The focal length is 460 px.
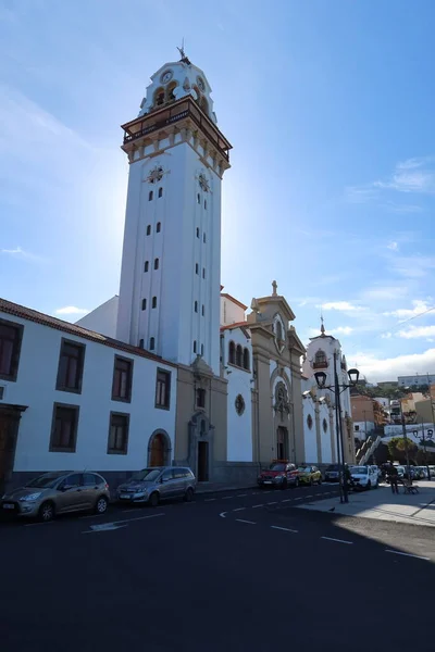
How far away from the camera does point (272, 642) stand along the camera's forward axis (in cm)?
462

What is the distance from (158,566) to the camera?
766 centimetres

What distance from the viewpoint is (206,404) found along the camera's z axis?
32.0 meters

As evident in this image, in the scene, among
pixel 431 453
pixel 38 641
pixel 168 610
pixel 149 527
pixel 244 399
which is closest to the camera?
pixel 38 641

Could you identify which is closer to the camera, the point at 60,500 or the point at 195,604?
the point at 195,604

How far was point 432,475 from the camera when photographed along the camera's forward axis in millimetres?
53938

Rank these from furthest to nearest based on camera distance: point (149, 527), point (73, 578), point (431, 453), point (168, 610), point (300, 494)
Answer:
point (431, 453) > point (300, 494) > point (149, 527) > point (73, 578) > point (168, 610)

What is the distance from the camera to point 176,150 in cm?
3550

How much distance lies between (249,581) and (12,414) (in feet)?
46.8

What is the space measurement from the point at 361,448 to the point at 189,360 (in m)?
52.7

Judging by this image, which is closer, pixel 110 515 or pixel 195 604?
pixel 195 604

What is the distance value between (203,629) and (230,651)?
62 centimetres

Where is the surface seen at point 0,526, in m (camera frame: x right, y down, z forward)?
(-5.94, 5.50, 12.52)

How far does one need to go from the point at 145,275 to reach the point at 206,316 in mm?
5450

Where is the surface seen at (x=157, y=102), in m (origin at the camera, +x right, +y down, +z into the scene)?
(-5.22, -19.34, 39.53)

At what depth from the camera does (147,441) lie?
26.0 m

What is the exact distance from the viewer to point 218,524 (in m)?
13.1

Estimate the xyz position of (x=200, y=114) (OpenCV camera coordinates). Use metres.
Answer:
(-1.36, -17.12, 36.97)

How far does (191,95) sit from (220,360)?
21.3 metres

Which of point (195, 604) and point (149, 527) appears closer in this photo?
point (195, 604)

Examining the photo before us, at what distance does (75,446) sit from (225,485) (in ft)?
45.5

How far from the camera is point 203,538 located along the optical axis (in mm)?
10648

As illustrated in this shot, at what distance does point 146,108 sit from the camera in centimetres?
3959
